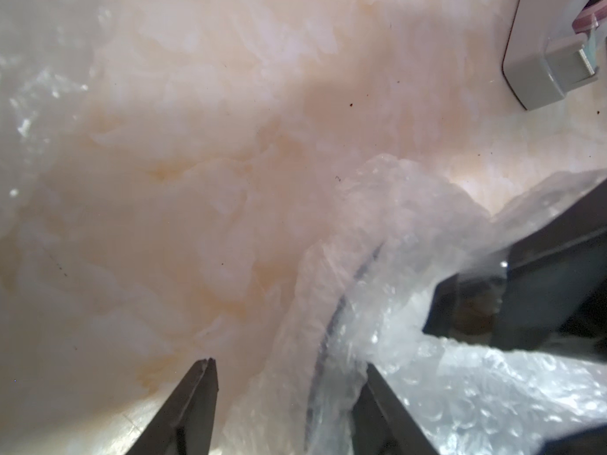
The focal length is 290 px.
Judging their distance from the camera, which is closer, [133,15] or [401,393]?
[133,15]

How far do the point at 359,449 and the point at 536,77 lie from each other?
271mm

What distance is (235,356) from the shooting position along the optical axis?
0.123 m

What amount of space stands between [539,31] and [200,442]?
310mm

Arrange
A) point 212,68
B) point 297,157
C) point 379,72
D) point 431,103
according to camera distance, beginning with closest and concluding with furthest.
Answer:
1. point 212,68
2. point 297,157
3. point 379,72
4. point 431,103

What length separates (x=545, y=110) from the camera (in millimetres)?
278

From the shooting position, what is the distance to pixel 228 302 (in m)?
0.122

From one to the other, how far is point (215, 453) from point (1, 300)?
0.093 m

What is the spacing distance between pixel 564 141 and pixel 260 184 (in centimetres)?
32.3

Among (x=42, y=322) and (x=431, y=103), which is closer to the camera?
(x=42, y=322)

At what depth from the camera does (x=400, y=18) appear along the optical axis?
0.578ft

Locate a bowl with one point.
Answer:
(332, 323)

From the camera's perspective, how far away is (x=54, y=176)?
0.089 metres

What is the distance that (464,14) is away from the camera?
0.692 ft

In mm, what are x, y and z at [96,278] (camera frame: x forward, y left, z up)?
(96, 71, -16)

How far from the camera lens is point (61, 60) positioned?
8.9 cm

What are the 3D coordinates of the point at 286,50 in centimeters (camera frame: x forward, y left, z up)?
(13.5, 0.8, 7.8)

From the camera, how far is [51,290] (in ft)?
0.292
